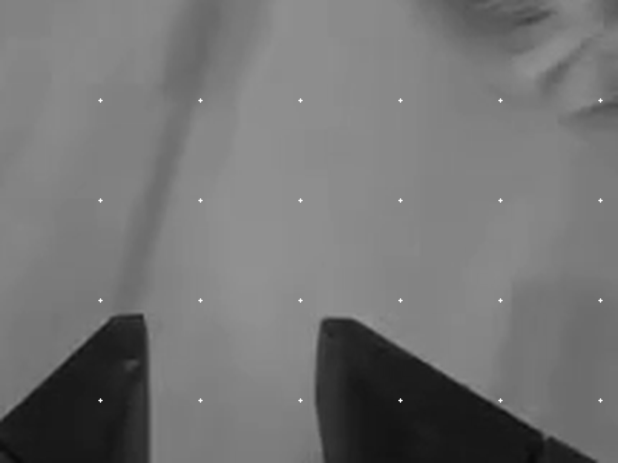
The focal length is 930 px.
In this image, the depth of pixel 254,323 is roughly twenty-five centimetres.
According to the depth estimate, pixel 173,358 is twenty-four centimetres from the camera.
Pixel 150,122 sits twenty-five centimetres from the camera.
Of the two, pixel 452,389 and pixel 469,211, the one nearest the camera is pixel 452,389.
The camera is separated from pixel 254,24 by twenty-six centimetres.
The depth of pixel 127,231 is twenty-five centimetres.
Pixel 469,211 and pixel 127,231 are nine centimetres apart.
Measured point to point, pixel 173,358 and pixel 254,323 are two centimetres apart.
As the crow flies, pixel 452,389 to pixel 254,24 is nineteen centimetres.
